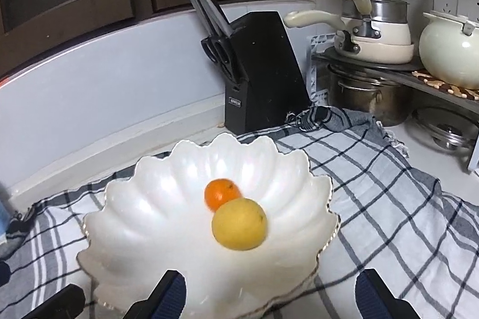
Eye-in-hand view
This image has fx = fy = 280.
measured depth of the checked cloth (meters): 0.257
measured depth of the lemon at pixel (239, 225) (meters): 0.285
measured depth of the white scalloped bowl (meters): 0.339
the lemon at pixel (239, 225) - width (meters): 0.062
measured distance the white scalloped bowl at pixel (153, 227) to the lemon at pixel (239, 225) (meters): 0.134
